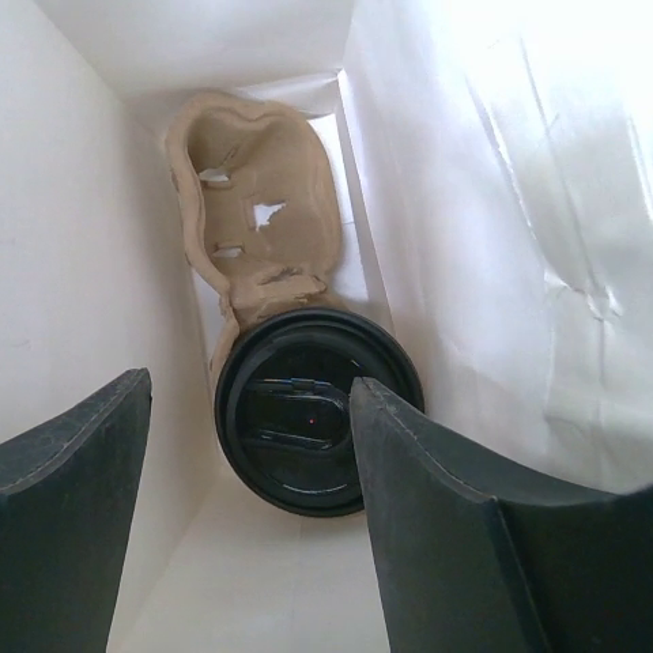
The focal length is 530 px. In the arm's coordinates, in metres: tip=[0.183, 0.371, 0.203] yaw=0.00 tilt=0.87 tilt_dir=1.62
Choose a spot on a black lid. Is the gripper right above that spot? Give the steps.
Black lid: at (280, 411)
Spot straight below the gripper: (261, 368)
Error right in the picture ≈ 0.009 m
Error up in the picture ≈ -0.017 m
Picture right, in the arm's axes = (cos(yaw), sin(yaw)) = (cos(0.00), sin(0.00)) = (1.000, 0.000)
Picture up, in the arm's axes = (-sin(yaw), cos(yaw)) = (0.000, 1.000)
Move = error right × picture right + error up × picture up = 0.009 × (1.000, 0.000) + (-0.017) × (0.000, 1.000) = (0.009, -0.017) m
Goal = tip + move = (0.183, 0.371) + (0.009, -0.017) = (0.192, 0.354) m
Distance to move = √(0.009² + (-0.017)²) = 0.019 m
Lined up (within 0.02 m)? 0.019 < 0.02, so yes
